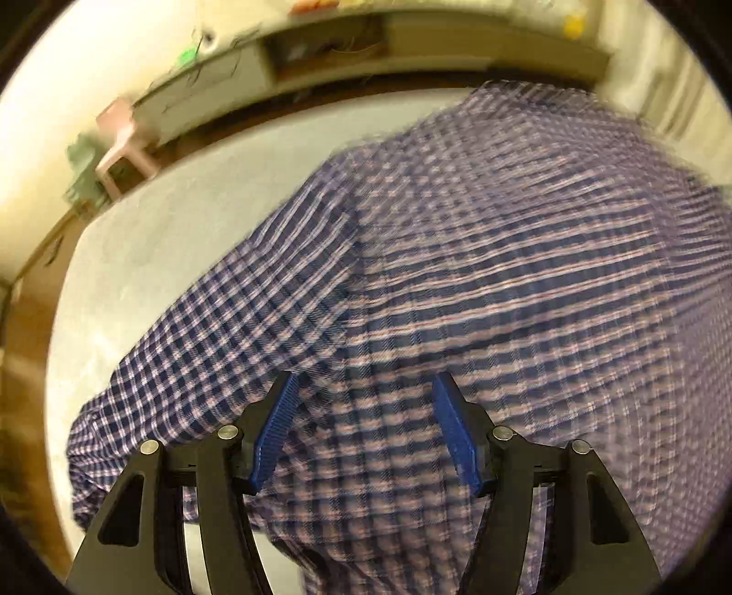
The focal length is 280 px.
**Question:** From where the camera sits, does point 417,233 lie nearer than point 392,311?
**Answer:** Nope

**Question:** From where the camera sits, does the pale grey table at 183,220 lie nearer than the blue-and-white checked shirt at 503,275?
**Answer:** Nope

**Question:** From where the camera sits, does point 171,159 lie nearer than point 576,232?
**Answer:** Nope

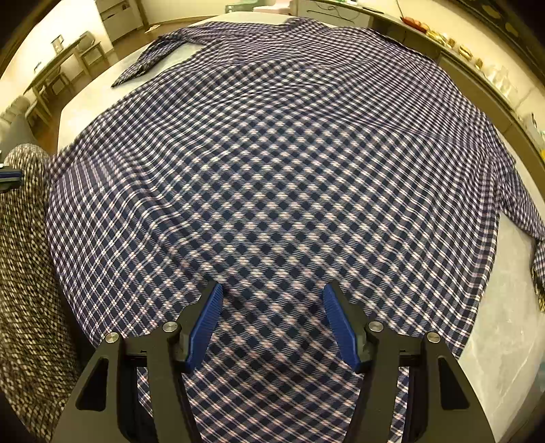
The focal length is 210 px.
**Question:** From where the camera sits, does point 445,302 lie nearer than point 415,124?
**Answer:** Yep

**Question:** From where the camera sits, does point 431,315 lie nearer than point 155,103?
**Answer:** Yep

